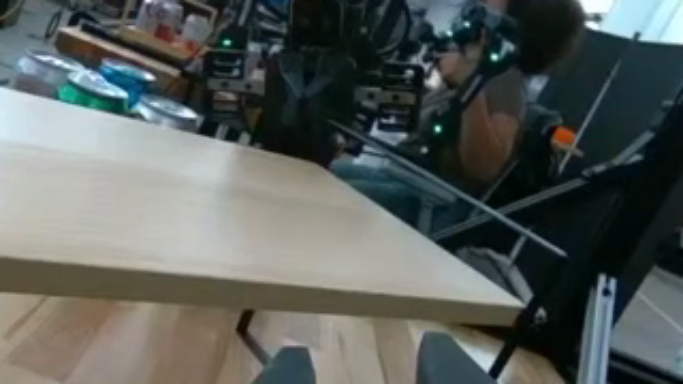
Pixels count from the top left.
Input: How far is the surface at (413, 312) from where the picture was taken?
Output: About 12.4 inches.
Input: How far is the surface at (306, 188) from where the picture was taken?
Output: About 16.9 inches.
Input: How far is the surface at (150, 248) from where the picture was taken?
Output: About 9.5 inches.
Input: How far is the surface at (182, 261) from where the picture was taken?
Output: About 9.6 inches.
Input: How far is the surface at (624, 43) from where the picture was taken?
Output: About 174.9 inches.
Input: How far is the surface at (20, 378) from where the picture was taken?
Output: About 14.4 inches.
